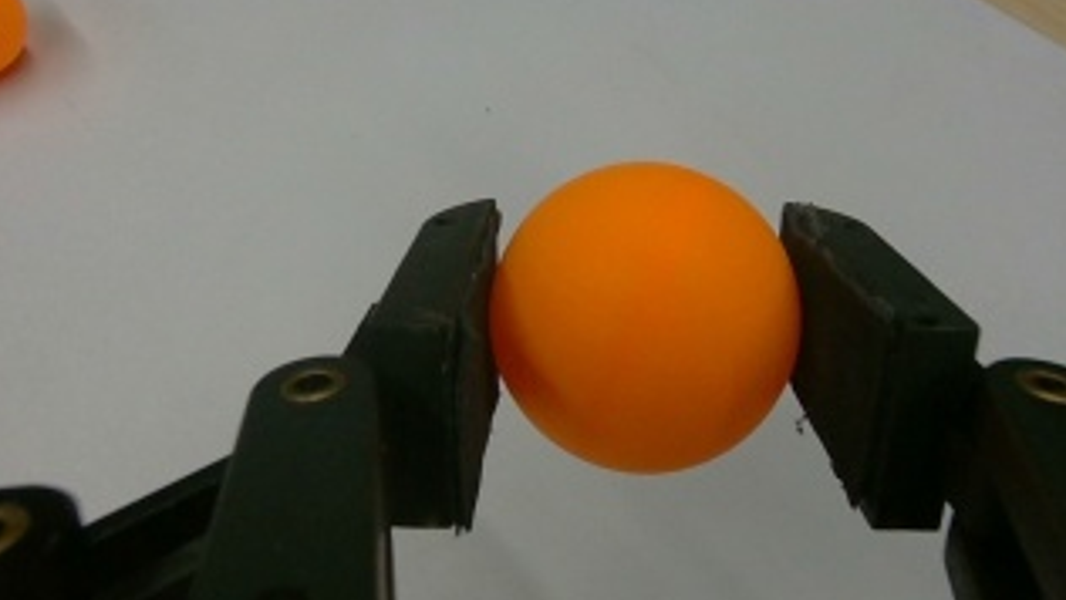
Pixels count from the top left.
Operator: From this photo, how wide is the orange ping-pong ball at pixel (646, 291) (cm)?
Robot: About 3.7 centimeters
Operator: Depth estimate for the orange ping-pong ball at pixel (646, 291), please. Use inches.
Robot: About 3.2 inches
